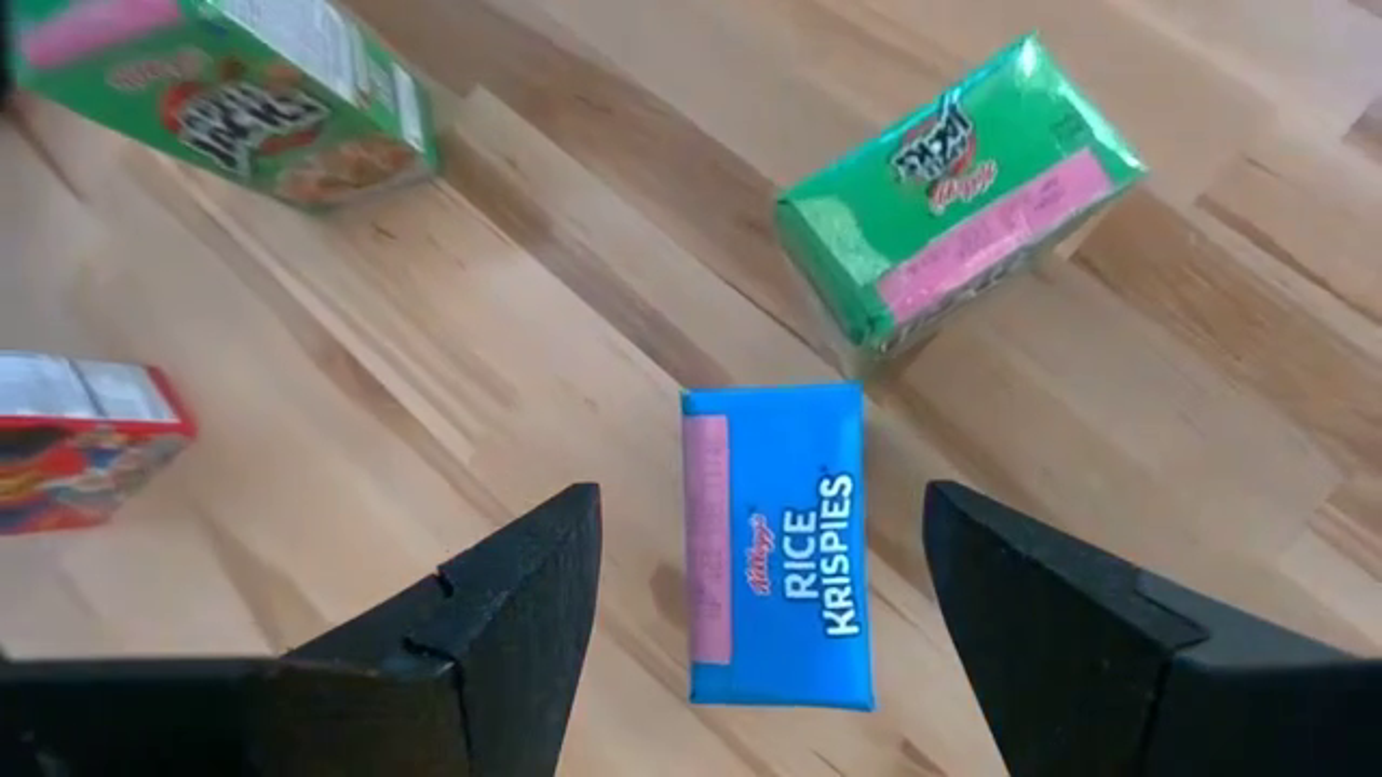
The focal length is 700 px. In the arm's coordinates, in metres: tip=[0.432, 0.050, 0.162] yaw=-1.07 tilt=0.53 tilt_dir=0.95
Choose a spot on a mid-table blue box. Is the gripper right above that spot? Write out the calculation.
Mid-table blue box: at (778, 540)
Where the gripper would land: (800, 498)
Gap right in the image: about -0.004 m
Gap up in the image: about -0.010 m
Image right, in the arm's axes = (cos(yaw), sin(yaw)) = (cos(-1.07), sin(-1.07)) = (0.480, -0.877)
Image up, in the arm's axes = (-sin(yaw), cos(yaw)) = (0.877, 0.480)
Move = gap right * image right + gap up * image up = -0.004 * (0.480, -0.877) + (-0.010) * (0.877, 0.480) = (-0.011, -0.001) m
Target = tip + move = (0.432, 0.050) + (-0.011, -0.001) = (0.421, 0.049) m
Length of the move = sqrt((-0.011)^2 + (-0.001)^2) = 0.011 m
Lined up (within 0.02 m)? 0.011 < 0.02, so yes
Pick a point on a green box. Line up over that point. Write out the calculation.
Green box: at (951, 195)
Where the gripper would land: (800, 498)
Gap right in the image: about 0.033 m
Gap up in the image: about 0.065 m
Image right, in the arm's axes = (cos(yaw), sin(yaw)) = (cos(-1.07), sin(-1.07)) = (0.480, -0.877)
Image up, in the arm's axes = (-sin(yaw), cos(yaw)) = (0.877, 0.480)
Move = gap right * image right + gap up * image up = 0.033 * (0.480, -0.877) + 0.065 * (0.877, 0.480) = (0.073, 0.002) m
Target = tip + move = (0.432, 0.050) + (0.073, 0.002) = (0.505, 0.052) m
Length of the move = sqrt(0.073^2 + 0.002^2) = 0.073 m
Lined up before the move (within 0.02 m)? 0.073 >= 0.02, so no
